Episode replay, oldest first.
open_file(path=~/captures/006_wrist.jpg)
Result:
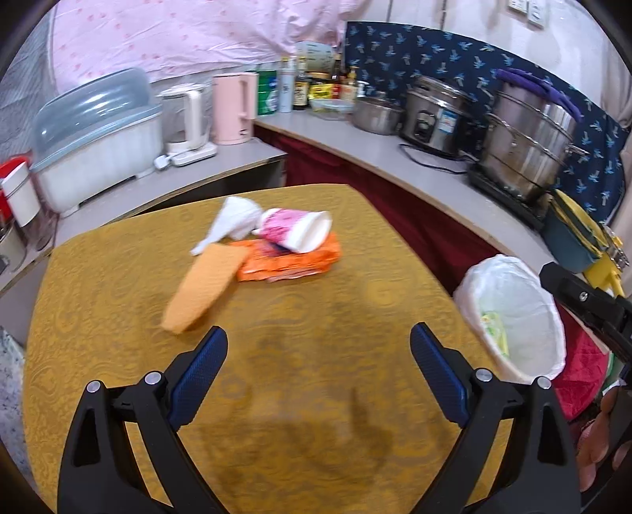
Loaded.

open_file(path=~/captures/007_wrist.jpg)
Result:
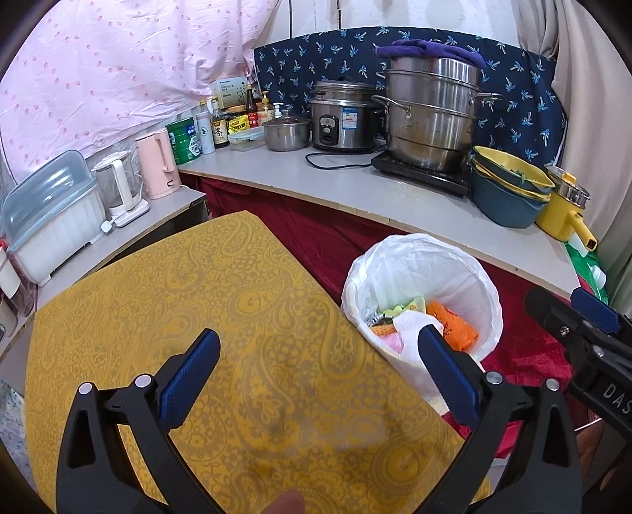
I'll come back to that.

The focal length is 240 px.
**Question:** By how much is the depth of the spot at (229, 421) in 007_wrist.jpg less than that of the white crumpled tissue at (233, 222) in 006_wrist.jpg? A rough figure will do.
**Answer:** 11cm

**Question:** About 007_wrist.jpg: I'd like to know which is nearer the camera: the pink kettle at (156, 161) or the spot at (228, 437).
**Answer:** the spot at (228, 437)

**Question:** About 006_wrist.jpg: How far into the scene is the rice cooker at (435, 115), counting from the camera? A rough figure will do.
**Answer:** 62cm

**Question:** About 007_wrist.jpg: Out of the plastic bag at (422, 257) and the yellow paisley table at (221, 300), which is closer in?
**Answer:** the yellow paisley table

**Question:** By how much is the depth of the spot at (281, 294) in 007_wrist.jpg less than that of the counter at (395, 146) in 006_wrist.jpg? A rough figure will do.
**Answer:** 33cm

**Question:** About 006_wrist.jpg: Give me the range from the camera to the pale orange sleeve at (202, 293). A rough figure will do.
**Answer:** 24cm

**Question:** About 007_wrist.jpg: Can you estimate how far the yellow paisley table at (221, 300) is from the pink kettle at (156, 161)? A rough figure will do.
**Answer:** 65cm

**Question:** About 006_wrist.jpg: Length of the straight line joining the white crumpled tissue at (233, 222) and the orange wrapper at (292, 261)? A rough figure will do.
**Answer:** 10cm

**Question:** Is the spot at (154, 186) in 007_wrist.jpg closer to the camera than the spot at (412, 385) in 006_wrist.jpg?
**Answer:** nope

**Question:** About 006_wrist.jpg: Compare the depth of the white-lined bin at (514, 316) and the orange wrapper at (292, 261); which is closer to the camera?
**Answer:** the orange wrapper

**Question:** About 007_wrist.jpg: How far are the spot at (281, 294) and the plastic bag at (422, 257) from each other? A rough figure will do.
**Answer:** 27cm

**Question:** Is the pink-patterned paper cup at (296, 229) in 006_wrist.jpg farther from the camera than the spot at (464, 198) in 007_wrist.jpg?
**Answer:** nope

